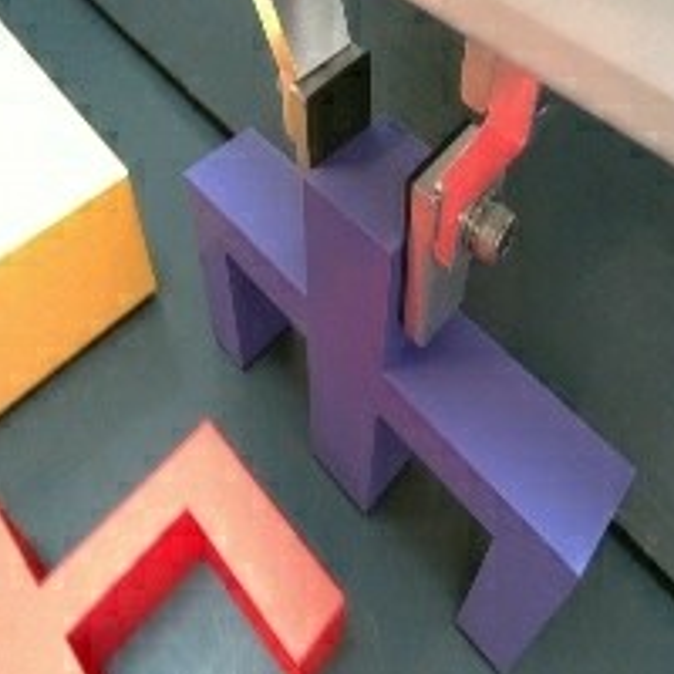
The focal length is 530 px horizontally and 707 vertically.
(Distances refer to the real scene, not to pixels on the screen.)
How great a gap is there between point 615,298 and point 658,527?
6.5cm

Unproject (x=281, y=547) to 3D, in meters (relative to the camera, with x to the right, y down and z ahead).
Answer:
(-0.017, 0.049, 0.162)

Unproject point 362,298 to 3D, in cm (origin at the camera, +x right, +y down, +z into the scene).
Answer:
(0.7, -0.8, 14.2)

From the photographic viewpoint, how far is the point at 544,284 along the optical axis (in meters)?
0.207

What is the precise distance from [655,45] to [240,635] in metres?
0.170

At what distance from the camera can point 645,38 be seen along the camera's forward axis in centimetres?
6.1

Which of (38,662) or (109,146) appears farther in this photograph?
(109,146)

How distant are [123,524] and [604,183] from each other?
0.631 ft

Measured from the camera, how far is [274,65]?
11.01 inches

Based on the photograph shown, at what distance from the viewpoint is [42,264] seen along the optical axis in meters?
0.197

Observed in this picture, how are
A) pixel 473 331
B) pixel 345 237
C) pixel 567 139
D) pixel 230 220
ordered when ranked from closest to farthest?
pixel 345 237, pixel 473 331, pixel 230 220, pixel 567 139

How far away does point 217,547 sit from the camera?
162mm

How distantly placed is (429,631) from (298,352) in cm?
10.5

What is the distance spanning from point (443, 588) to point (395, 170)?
11.4 cm

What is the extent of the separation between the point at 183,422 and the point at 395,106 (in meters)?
0.141

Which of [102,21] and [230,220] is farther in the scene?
[102,21]

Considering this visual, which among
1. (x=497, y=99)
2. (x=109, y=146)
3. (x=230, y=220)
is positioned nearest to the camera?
(x=497, y=99)

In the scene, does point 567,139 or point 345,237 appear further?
point 567,139

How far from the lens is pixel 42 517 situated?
195 millimetres

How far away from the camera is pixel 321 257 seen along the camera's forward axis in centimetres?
14.9

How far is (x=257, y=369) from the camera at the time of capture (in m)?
0.231

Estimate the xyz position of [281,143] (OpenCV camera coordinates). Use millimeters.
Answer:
(-29, -75, 278)

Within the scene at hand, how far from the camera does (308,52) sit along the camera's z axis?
0.133 metres
